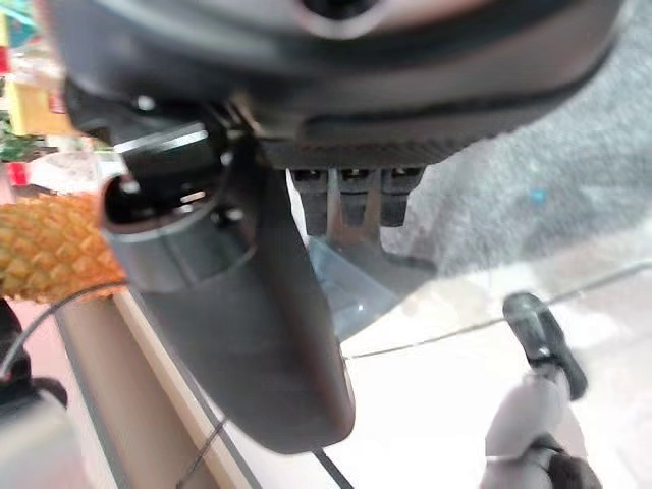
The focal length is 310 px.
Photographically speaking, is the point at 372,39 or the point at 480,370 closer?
the point at 372,39

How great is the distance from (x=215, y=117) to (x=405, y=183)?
0.093m

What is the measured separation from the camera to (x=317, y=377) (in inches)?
3.01

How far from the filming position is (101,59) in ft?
0.134

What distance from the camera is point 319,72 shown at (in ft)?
0.142

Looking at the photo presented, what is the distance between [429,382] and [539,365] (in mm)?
228

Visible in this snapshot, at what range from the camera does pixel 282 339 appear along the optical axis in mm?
65

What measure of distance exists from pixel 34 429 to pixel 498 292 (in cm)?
64.1

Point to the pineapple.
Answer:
(51, 246)

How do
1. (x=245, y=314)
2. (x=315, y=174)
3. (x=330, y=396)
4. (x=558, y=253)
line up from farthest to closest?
(x=558, y=253), (x=315, y=174), (x=330, y=396), (x=245, y=314)

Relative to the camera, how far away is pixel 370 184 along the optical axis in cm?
14.0

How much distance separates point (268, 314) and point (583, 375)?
25.02 inches

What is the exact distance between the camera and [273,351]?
0.215 ft

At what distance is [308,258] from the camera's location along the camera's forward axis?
73 millimetres

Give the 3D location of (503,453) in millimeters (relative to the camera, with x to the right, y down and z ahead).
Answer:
(201, 227, 344)

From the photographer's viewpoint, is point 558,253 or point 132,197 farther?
point 558,253

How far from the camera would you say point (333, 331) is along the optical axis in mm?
84

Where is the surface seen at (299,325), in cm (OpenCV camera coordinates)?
(-0.6, 1.6, 6.7)
